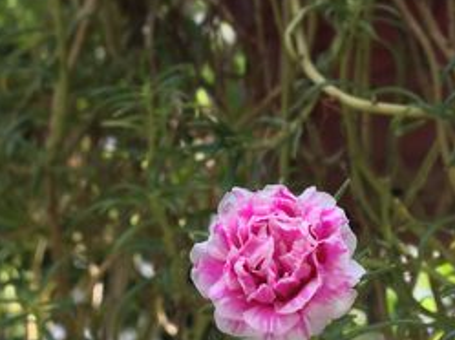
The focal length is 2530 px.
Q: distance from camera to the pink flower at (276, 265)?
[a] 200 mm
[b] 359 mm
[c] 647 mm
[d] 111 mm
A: c
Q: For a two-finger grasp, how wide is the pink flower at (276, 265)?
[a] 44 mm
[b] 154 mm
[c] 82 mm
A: a
